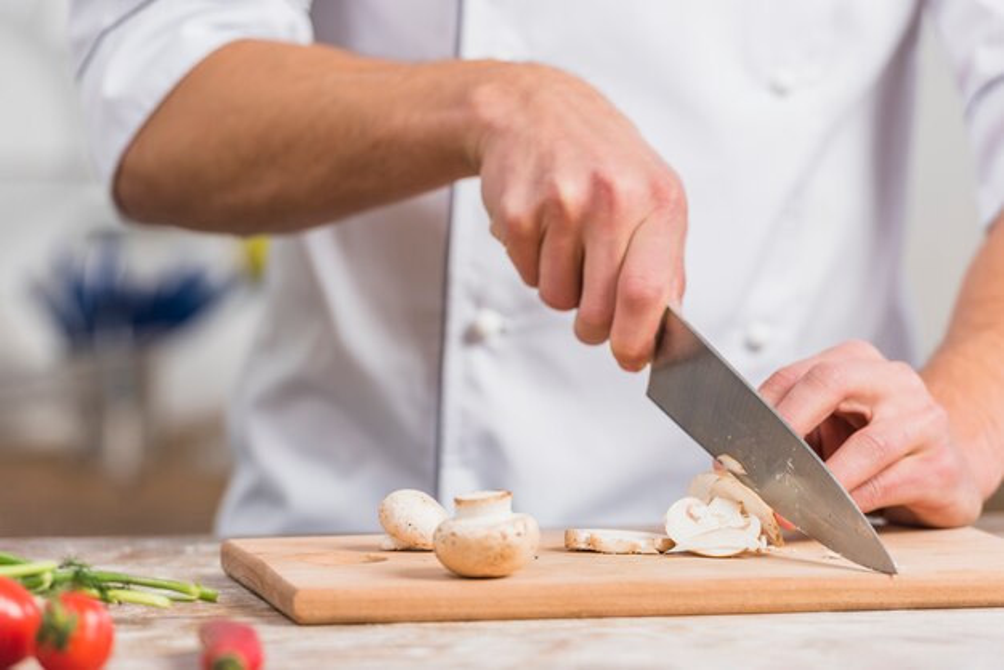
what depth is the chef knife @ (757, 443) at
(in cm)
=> About 129.5 centimetres
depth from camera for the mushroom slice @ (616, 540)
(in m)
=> About 1.278 metres
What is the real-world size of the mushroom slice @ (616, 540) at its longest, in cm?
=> About 5.2 centimetres
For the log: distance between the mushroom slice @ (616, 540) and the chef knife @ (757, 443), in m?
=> About 0.086 metres
